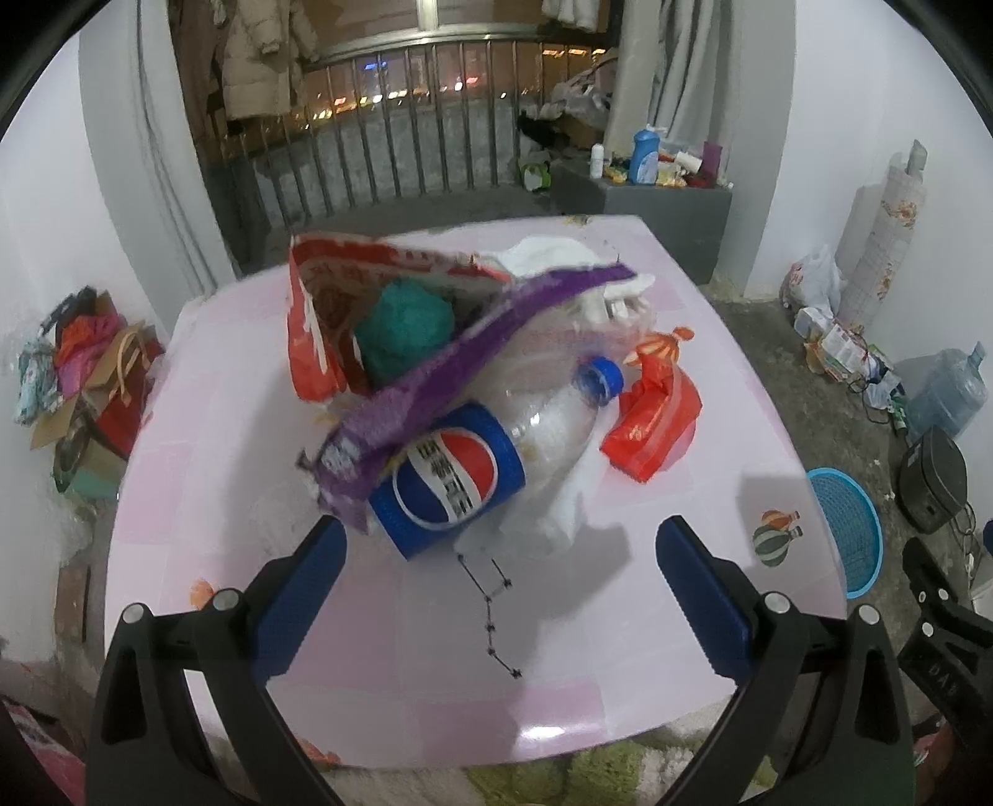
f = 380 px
Moving the purple snack wrapper at pixel (x=447, y=378) and the metal railing at pixel (x=372, y=148) only sideways so that one eclipses the other as seen from the camera, which gets eclipsed, the purple snack wrapper at pixel (x=447, y=378) or the metal railing at pixel (x=372, y=148)? Answer in JSON.
Answer: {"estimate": "the metal railing"}
Suppose the metal railing at pixel (x=372, y=148) stays put and the red wrapper at pixel (x=652, y=415) is blown toward it. Would the red wrapper at pixel (x=652, y=415) drift to the right in the photo? Answer in JSON.
Answer: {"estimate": "no"}
Suppose a light puff of air blows the purple snack wrapper at pixel (x=447, y=378) slightly toward the camera's right. Do the purple snack wrapper at pixel (x=447, y=378) and the red wrapper at pixel (x=652, y=415) end up further apart or closer together? Answer in JSON.
Answer: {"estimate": "closer together"}
